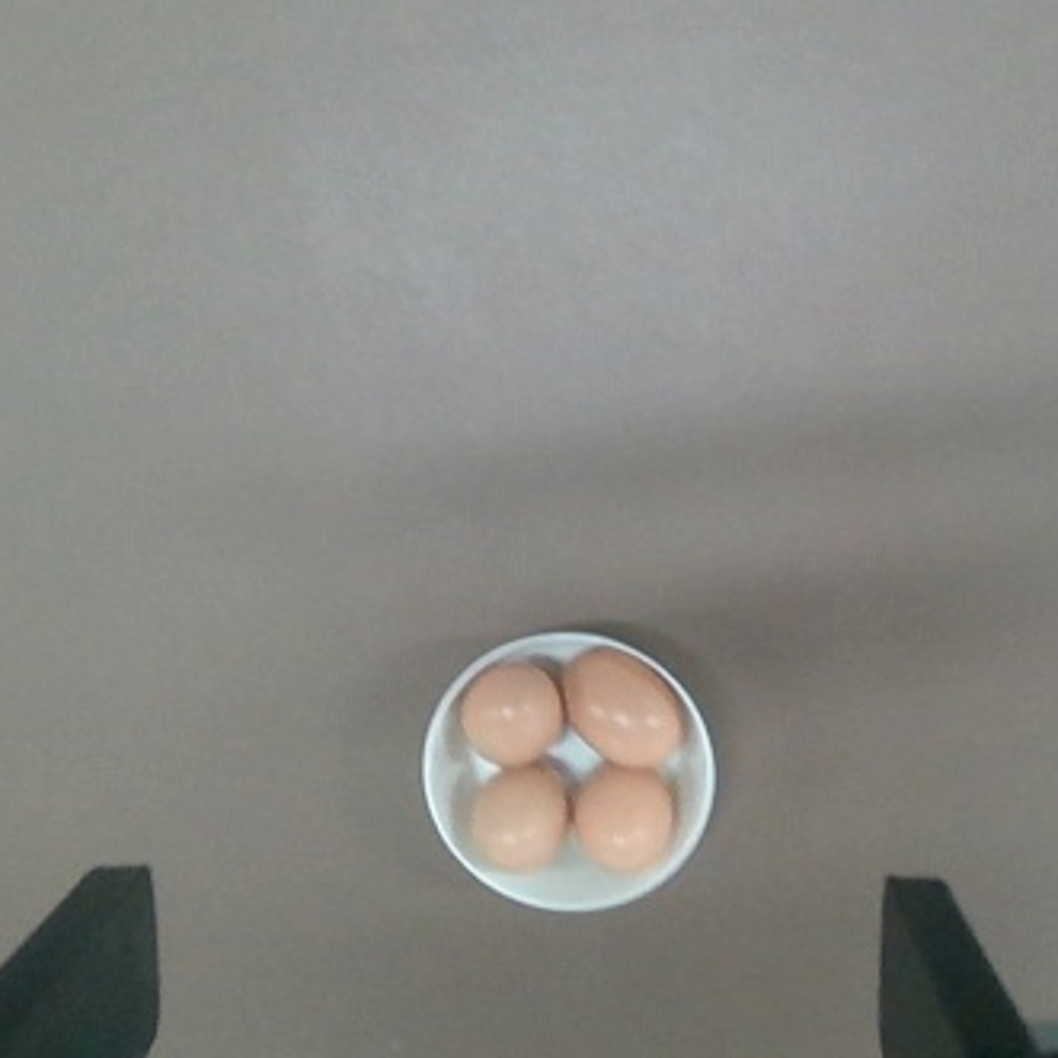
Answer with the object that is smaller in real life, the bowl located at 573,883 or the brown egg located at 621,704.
The brown egg
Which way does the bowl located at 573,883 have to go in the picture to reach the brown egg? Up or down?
Up
